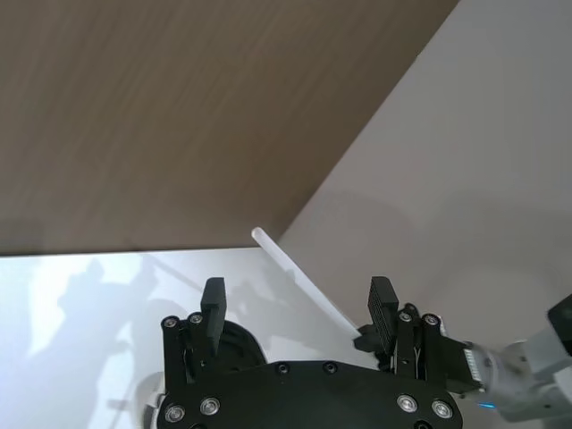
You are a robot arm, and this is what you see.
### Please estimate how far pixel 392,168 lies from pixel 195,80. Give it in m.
Around 0.535 m.

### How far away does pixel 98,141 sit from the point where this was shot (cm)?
34.9 cm, roughly.

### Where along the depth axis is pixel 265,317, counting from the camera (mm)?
Close to 572 mm.

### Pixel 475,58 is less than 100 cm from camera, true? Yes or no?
yes

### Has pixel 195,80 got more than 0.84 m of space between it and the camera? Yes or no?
no

